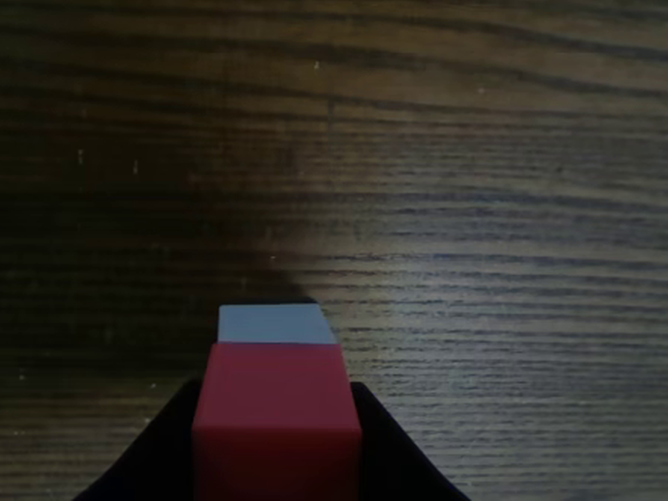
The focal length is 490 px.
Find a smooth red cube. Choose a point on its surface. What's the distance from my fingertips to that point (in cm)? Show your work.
Where the fingertips would meet: pixel (270, 411), depth ≈ 9.6 cm
Smooth red cube: pixel (277, 424), depth ≈ 7.6 cm
Forward = object depth - fingertip depth = 7.6 - 9.6 = -2.0 cm
Right of the fingertips ≈ 0.1 cm
Down from the fingertips ≈ -0.6 cm
Straight-line distance = √(forward² + right² + down²) = √((-2.0)² + 0.1² + (-0.6)²) = 2.1 cm
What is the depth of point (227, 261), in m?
0.125
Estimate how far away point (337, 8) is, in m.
0.117
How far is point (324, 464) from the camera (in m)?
0.076
